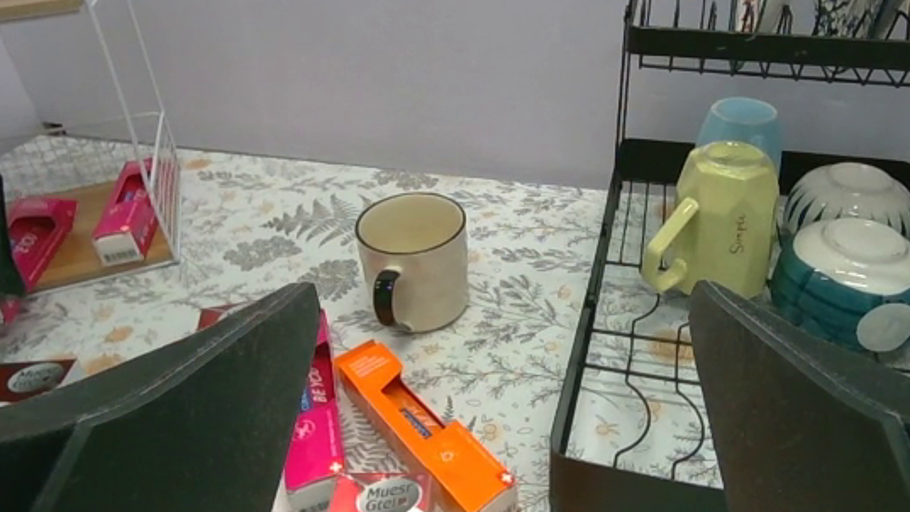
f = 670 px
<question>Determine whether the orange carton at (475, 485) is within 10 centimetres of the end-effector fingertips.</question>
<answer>no</answer>
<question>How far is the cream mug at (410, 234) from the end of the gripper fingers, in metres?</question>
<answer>0.421 metres</answer>
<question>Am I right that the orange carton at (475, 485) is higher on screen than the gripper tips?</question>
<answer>no</answer>
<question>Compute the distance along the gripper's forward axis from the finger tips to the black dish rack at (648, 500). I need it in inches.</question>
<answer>1.2 inches</answer>
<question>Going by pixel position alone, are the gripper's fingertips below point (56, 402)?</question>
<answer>no</answer>
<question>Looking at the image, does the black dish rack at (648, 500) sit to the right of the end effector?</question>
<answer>yes</answer>
